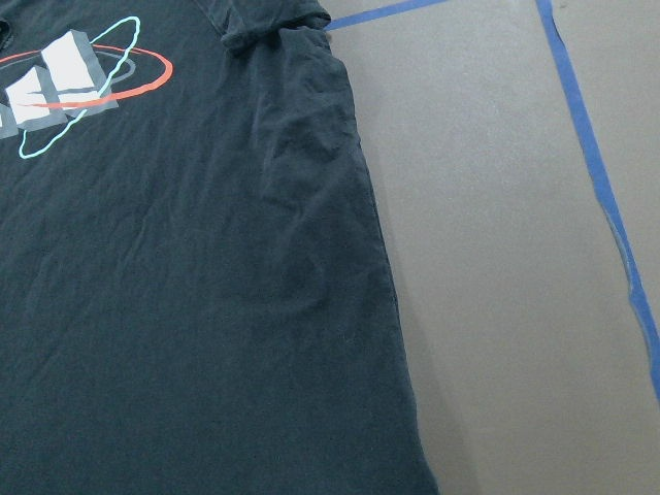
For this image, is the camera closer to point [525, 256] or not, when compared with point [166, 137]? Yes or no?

yes

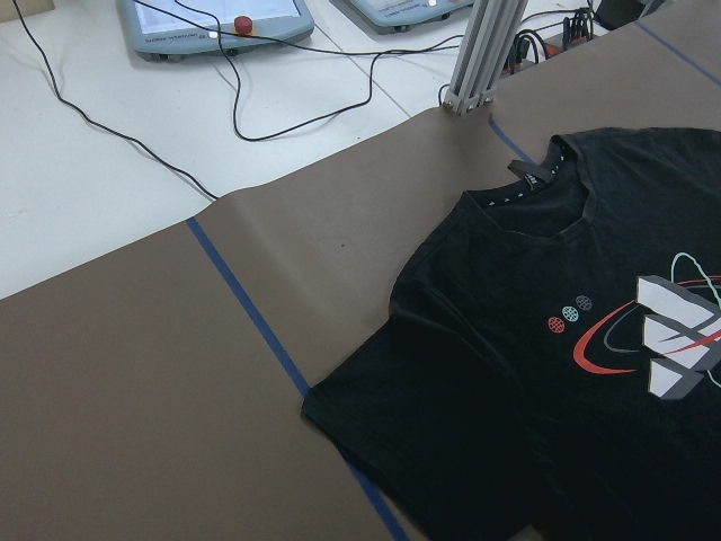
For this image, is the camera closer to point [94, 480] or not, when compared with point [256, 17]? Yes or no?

yes

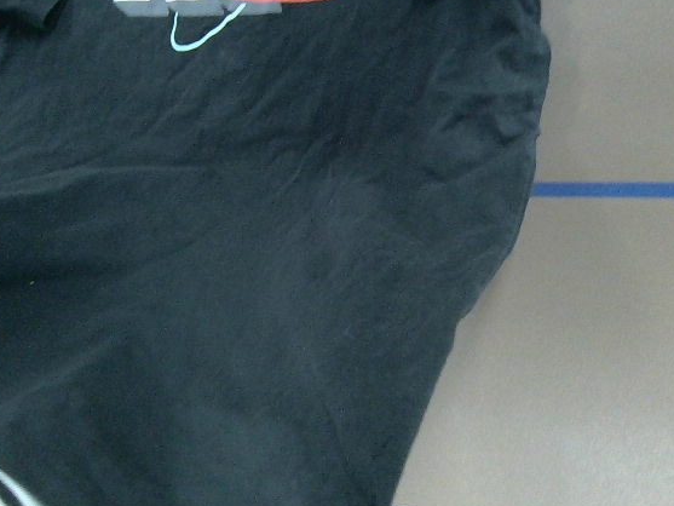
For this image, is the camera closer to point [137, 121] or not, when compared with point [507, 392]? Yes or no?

no

